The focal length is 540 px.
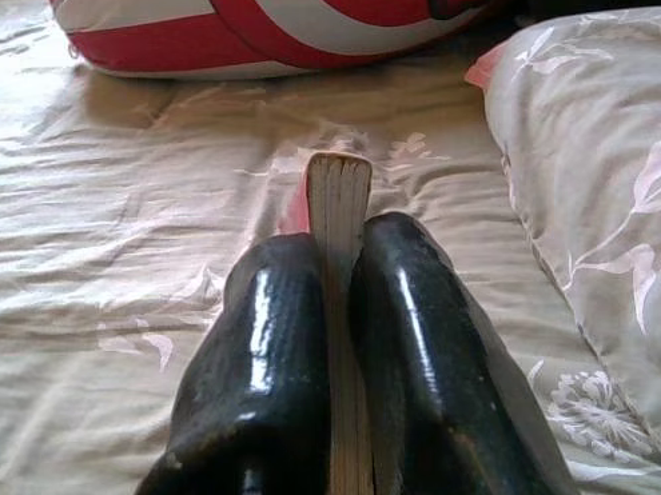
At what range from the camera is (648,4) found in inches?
21.51

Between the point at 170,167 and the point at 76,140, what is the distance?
5.98 inches

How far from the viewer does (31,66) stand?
829 millimetres

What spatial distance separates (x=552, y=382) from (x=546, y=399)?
1.4cm

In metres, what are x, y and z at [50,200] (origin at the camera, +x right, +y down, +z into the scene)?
(-0.294, -0.049, 0.550)

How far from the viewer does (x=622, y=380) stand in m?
0.32

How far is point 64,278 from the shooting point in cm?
45.2

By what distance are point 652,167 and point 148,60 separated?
1.931 feet

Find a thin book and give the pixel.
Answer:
[338,196]

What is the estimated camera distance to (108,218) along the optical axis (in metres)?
0.52

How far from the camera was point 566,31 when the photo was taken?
49.7 cm

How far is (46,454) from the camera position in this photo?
0.33 metres

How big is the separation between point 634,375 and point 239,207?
1.153ft

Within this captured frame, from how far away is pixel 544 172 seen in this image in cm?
42.6

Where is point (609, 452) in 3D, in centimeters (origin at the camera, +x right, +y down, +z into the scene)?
(15.1, 11.2, 29.4)

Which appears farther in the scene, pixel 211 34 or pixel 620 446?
pixel 211 34

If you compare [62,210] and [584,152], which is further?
[62,210]

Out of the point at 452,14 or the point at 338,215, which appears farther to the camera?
the point at 452,14
